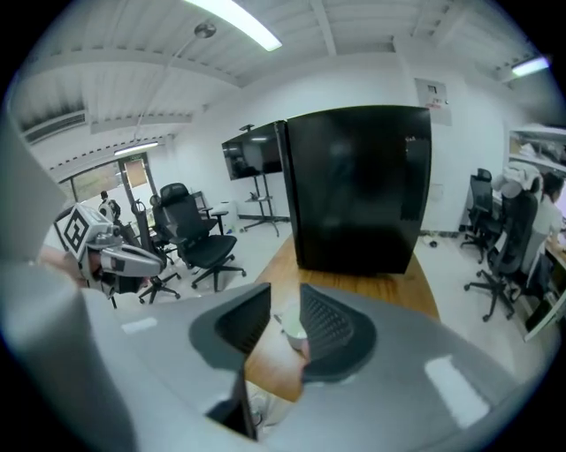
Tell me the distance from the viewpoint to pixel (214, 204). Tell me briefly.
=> Depth: 3.18m.
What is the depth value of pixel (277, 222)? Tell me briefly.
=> About 2.59m from the camera.
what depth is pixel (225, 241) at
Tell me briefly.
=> It's about 1.36m away.
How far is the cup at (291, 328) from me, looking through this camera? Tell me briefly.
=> About 0.22m from the camera.
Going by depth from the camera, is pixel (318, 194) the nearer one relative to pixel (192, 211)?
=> yes
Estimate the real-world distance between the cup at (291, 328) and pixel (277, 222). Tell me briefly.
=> 2.39m
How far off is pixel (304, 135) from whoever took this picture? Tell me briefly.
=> Pixel (304, 135) sits about 0.29m away.
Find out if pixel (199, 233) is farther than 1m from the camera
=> yes
